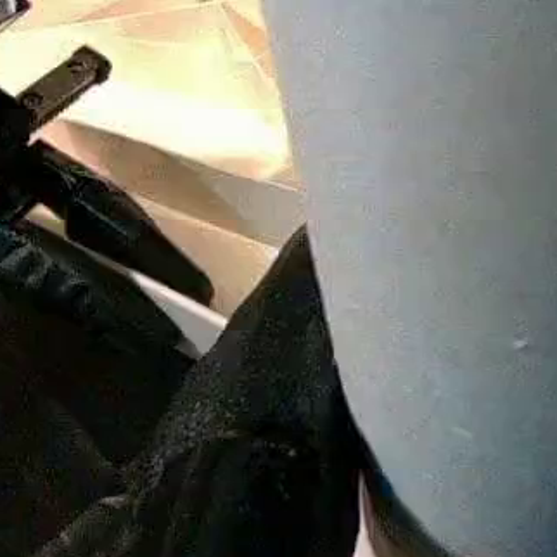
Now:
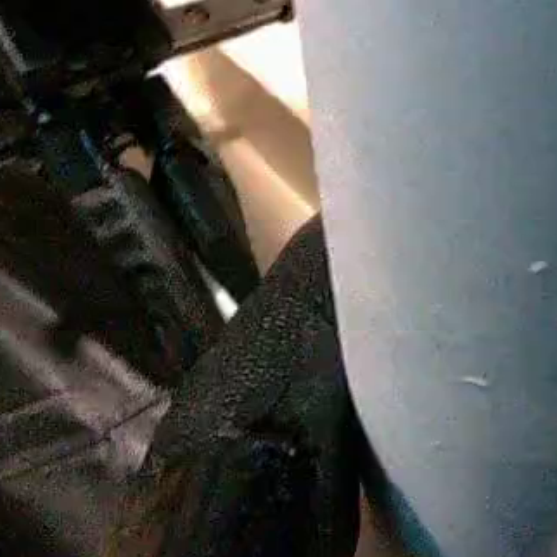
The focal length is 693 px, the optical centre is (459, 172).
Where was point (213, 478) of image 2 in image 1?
on the gripper
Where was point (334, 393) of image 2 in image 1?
on the gripper
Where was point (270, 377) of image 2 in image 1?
on the gripper
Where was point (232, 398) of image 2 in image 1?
on the gripper
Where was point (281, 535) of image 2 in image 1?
on the gripper
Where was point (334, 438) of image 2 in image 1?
on the gripper
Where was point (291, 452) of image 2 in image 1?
on the gripper
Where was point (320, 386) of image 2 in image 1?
on the gripper
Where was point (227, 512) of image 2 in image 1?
on the gripper
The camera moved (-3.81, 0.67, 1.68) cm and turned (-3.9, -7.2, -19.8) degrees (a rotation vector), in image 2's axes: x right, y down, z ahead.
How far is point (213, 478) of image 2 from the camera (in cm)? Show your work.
Same point in image 1: it moves with the camera, so can't triangulate
Depth by eye ≈ 6.1 cm
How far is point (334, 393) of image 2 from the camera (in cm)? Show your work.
Same point in image 1: it moves with the camera, so can't triangulate
Depth by eye ≈ 7.3 cm
